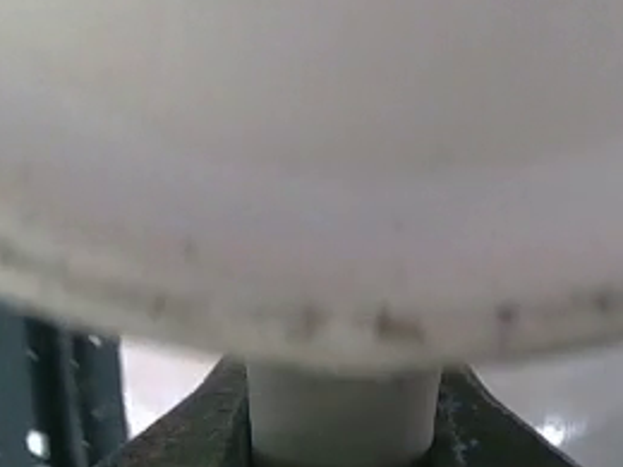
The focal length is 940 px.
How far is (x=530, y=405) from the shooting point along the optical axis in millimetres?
207

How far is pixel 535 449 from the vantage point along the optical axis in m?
0.09

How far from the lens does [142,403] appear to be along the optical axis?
226 millimetres

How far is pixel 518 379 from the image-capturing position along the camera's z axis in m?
0.21

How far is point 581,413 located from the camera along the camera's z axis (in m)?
0.20

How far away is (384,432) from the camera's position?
3.86 inches
